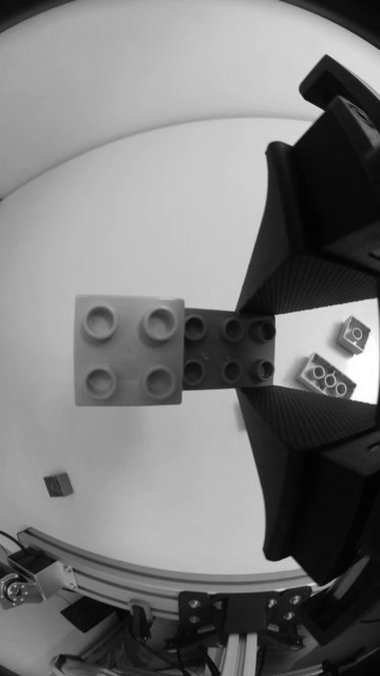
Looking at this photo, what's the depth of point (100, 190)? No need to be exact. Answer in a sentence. It's roughly 39 cm from the lens.
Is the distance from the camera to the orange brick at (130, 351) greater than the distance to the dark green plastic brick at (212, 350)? Nope
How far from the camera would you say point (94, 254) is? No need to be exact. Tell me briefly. Roughly 34 cm from the viewpoint.
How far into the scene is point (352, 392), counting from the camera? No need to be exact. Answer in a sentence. The camera is 20 cm from point (352, 392).
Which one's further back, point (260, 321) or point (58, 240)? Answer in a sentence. Point (58, 240) is farther.
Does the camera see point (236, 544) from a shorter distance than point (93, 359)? Nope
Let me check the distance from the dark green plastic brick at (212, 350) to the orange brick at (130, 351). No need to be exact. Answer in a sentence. The distance is about 4 cm.
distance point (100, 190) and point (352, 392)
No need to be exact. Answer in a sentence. The distance is about 52 cm.
